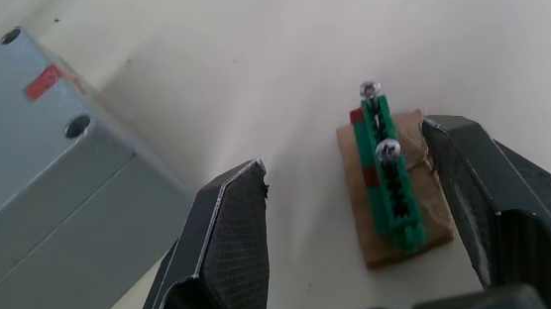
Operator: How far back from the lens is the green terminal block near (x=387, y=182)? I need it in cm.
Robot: About 10.1 cm.
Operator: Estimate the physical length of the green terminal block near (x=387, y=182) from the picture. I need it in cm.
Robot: 5.0 cm or so.
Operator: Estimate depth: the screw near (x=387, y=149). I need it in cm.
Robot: 10.4 cm, roughly.
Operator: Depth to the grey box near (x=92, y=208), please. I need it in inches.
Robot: Estimated at 3.8 in.
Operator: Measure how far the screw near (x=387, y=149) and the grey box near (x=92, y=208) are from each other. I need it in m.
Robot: It's about 0.077 m.
